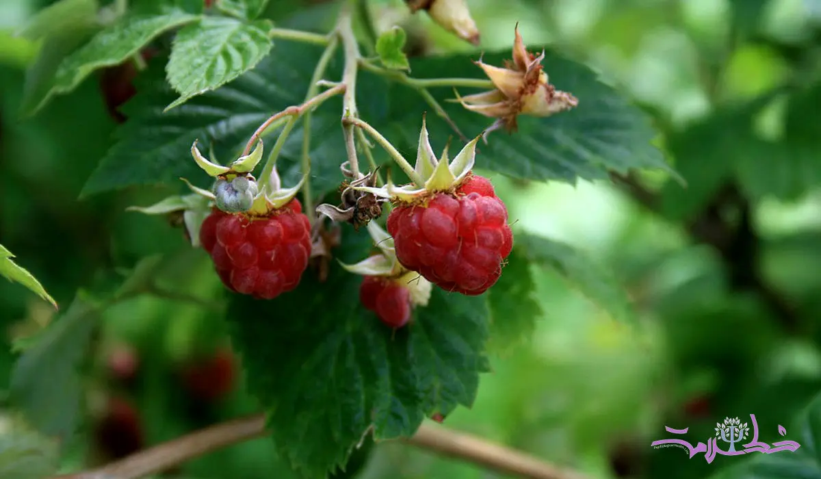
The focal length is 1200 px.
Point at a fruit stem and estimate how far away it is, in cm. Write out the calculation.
Pixel: (307, 124)
Edges: (310, 222), (333, 35)
Size in the image = √((333 − 310)² + (222 − 35)²) = 188 px
Actual size ≈ 3.1 cm
Distance from the camera = focal length × actual size / size in the image = 1200 × 3.1 / 188 = 19.8 cm
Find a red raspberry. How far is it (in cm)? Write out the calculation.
Pixel: (455, 237)
Edges: (394, 241), (512, 233)
Size in the image = √((512 − 394)² + (241 − 233)²) = 118 px
Actual size ≈ 1.7 cm
Distance from the camera = focal length × actual size / size in the image = 1200 × 1.7 / 118 = 17.3 cm
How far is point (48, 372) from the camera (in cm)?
23.3
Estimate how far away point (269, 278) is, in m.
0.185
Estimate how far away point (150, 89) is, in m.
0.213
